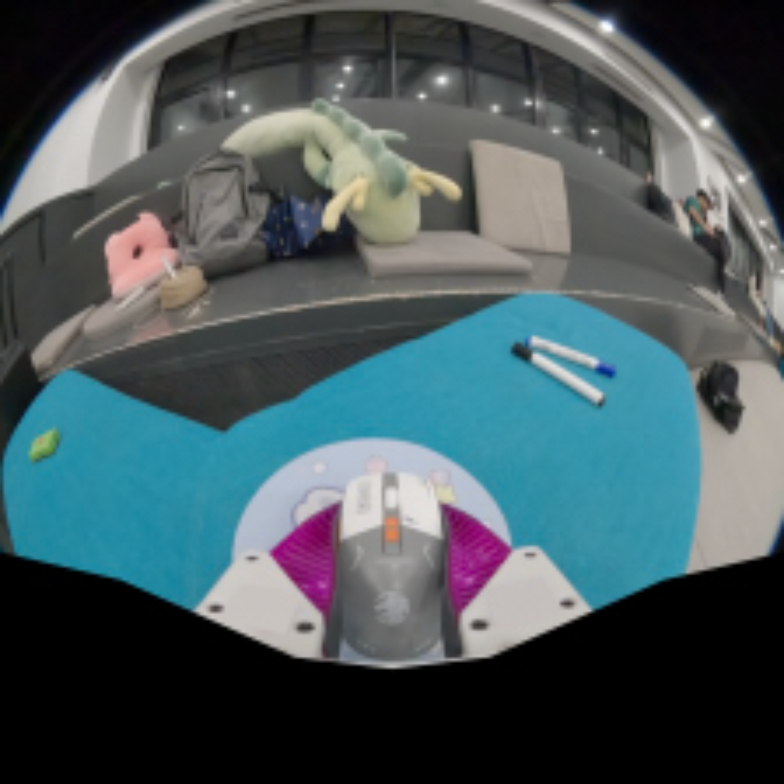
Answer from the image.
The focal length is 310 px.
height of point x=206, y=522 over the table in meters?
0.000

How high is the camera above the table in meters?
0.207

